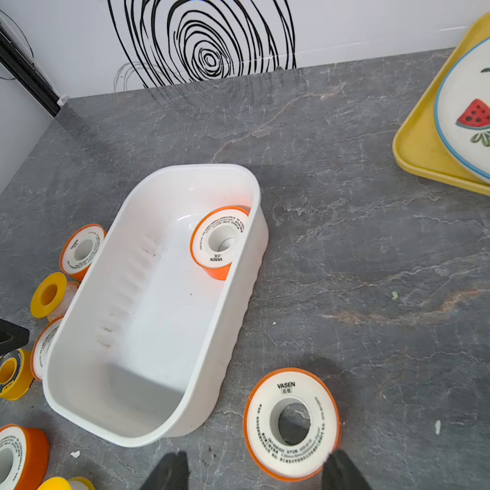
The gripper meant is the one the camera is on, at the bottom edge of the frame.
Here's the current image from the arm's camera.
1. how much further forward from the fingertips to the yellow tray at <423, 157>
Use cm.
26.0
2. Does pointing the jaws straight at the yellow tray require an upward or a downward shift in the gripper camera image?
up
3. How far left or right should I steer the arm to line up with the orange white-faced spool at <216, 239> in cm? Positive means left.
4.0
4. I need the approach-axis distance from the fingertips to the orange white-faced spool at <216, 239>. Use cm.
25.5
